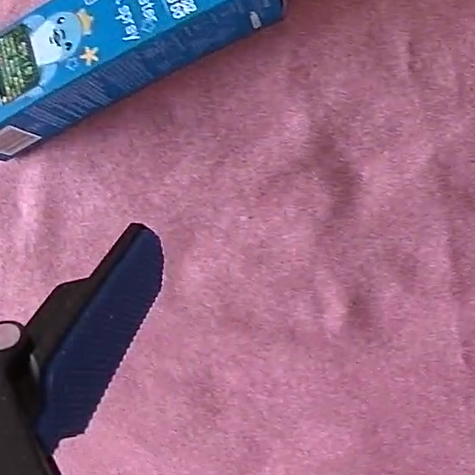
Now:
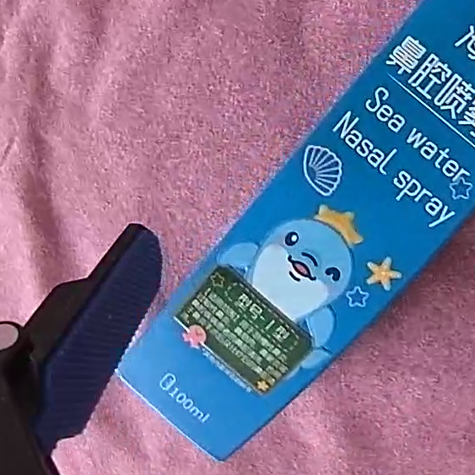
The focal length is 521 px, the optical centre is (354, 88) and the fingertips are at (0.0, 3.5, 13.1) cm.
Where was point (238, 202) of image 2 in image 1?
out of view
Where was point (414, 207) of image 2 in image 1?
[121, 26]
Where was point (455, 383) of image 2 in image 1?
[122, 206]
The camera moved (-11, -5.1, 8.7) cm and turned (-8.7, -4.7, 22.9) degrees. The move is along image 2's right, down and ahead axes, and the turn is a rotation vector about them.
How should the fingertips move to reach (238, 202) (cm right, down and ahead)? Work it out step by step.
Same point in image 1: out of view, so can't triangulate
Depth: about 17.9 cm
Right of the camera = (x - centre x) * depth / focal length = (238 - 354) * 17.9 / 521 = -4.0 cm
Down from the camera = (y - centre y) * depth / focal length = (202 - 88) * 17.9 / 521 = 3.9 cm
From the fingertips = (right, down, depth) - fingertips = (-4.0, 3.9, 17.9) - (0.0, 3.5, 13.1) = (-4.0, 0.4, 4.8) cm
Between the fingers? no
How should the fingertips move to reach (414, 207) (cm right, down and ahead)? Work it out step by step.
Same point in image 1: (121, 26)
Lens distortion: too large to triangulate
Depth: about 13.1 cm
Right of the camera = (x - centre x) * depth / focal length = (414 - 354) * 13.1 / 521 = 1.5 cm
Down from the camera = (y - centre y) * depth / focal length = (207 - 88) * 13.1 / 521 = 3.0 cm
From the fingertips = (right, down, depth) - fingertips = (1.5, 3.0, 13.1) - (0.0, 3.5, 13.1) = (1.5, -0.5, 0.0) cm
Between the fingers? yes
